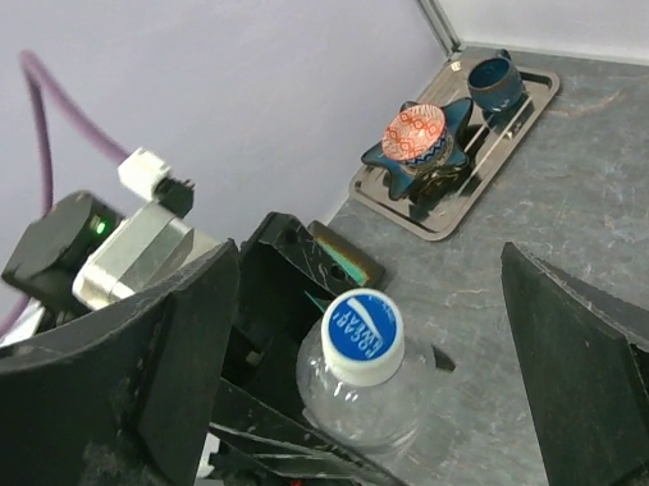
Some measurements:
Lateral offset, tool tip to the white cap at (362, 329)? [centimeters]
left: 0.3 cm
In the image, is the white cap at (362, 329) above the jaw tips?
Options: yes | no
no
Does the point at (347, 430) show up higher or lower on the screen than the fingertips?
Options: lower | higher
lower
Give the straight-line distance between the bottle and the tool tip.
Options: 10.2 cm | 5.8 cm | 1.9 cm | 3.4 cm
5.8 cm
